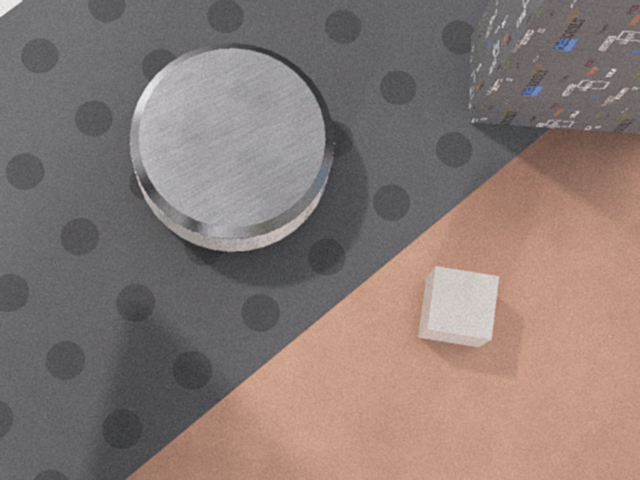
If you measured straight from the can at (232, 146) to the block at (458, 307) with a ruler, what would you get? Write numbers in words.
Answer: One hundred fifteen millimetres
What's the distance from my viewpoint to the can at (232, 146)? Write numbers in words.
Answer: Four hundred eighty-two millimetres
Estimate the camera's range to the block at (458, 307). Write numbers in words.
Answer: Four hundred eighty-two millimetres
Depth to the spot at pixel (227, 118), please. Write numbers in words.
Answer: Four hundred eighty-four millimetres
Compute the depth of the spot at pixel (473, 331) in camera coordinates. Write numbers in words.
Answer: Four hundred eighty millimetres
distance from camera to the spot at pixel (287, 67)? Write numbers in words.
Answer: Four hundred ninety-one millimetres
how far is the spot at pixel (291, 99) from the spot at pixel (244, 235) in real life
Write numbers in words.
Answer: Sixty-one millimetres
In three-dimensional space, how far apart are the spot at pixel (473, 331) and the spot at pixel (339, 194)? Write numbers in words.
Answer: Eighty-seven millimetres
